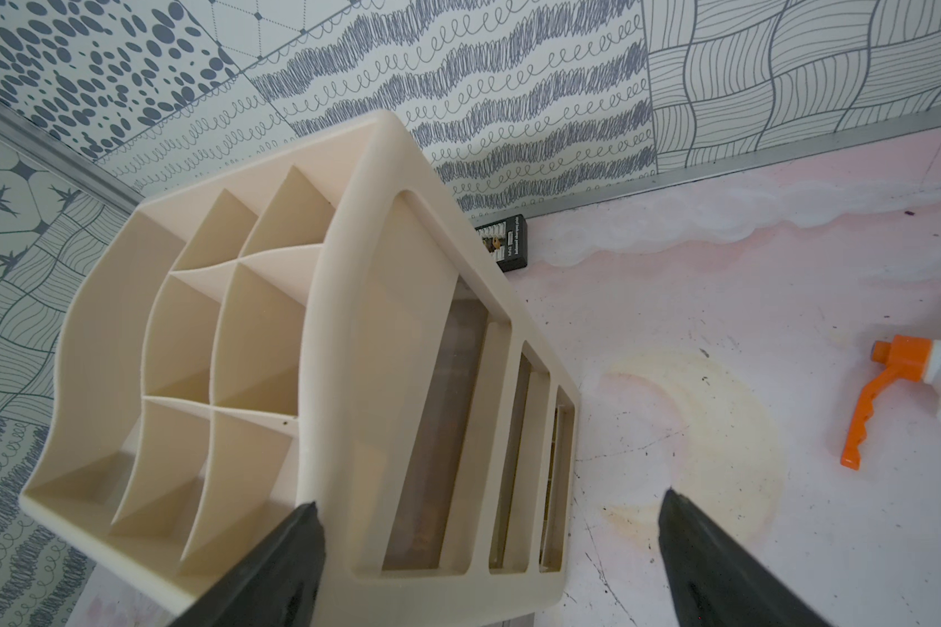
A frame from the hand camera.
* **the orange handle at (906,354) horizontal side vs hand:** Right.
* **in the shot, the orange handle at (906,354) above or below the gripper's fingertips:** Above.
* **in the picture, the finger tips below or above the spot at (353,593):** Above.
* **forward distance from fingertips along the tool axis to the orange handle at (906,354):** 15 centimetres.
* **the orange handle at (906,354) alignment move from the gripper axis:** Right 27 centimetres; down 5 centimetres.
